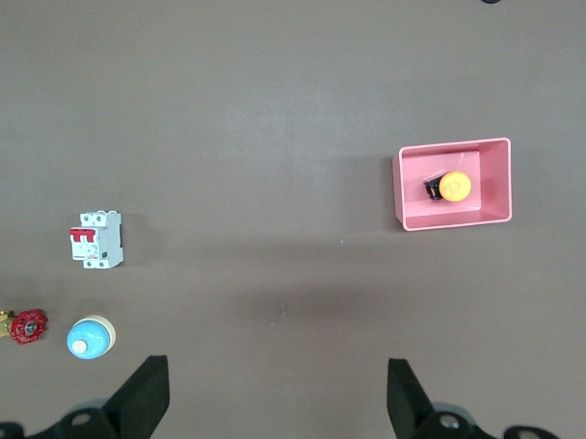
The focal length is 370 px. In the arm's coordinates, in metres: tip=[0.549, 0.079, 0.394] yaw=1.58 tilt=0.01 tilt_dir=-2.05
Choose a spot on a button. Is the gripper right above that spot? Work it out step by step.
Button: at (456, 185)
Spot straight below the gripper: (297, 242)
Gap right in the image: about 0.203 m
Gap up in the image: about 0.081 m
Image right, in the arm's axes = (cos(yaw), sin(yaw)) = (cos(1.58), sin(1.58)) = (-0.009, 1.000)
Image up, in the arm's axes = (-sin(yaw), cos(yaw)) = (-1.000, -0.009)
Move = gap right * image right + gap up * image up = 0.203 * (-0.009, 1.000) + 0.081 * (-1.000, -0.009) = (-0.083, 0.202) m
Target = tip + move = (0.549, 0.079) + (-0.083, 0.202) = (0.466, 0.281) m
Length of the move = sqrt((-0.083)^2 + 0.202^2) = 0.218 m
Lined up (within 0.02 m)? 0.218 >= 0.02, so no
